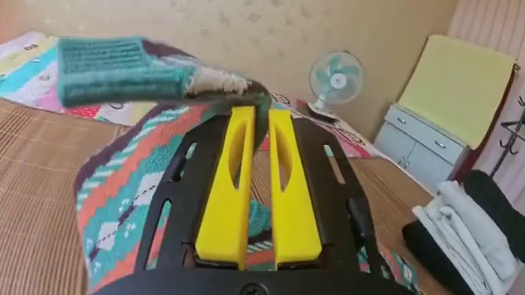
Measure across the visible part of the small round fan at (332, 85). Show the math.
Real size: about 40.1 cm
Edges: (311, 84), (360, 87)
Apparent size = sqrt((360 - 311)^2 + (87 - 84)^2) = 49 px
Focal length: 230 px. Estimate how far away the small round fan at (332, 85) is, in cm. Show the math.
Distance from the camera = focal length * real size / apparent size = 230 * 40.1 / 49 = 188.2 cm
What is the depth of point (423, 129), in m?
2.182
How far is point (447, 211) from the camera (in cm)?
61.7
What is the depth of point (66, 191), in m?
0.431
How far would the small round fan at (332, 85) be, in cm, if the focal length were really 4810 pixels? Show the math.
Distance from the camera = focal length * real size / apparent size = 4810 * 40.1 / 49 = 3936.3 cm
